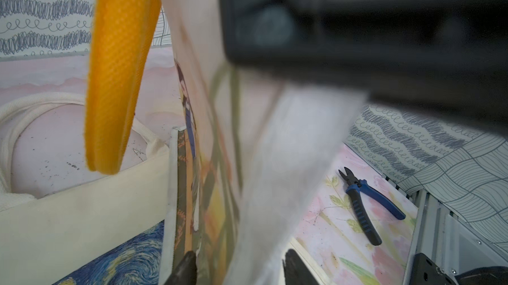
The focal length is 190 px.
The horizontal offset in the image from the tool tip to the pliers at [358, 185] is 25.3 centimetres to the right.
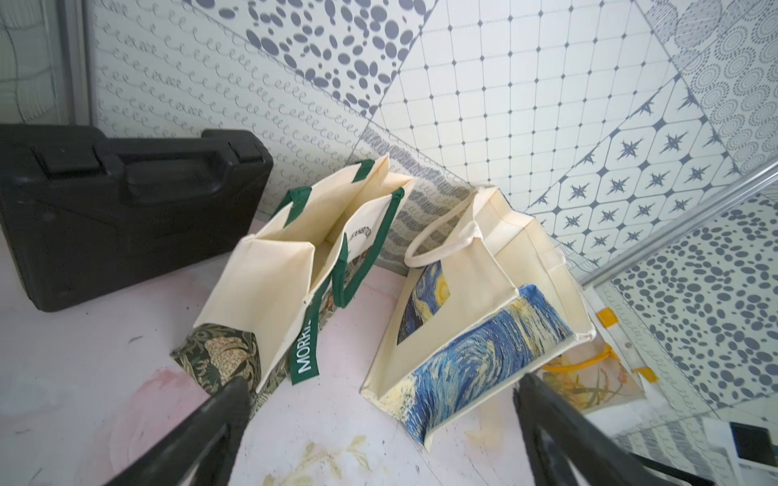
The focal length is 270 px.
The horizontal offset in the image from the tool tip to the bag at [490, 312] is 12.2 centimetres to the right.
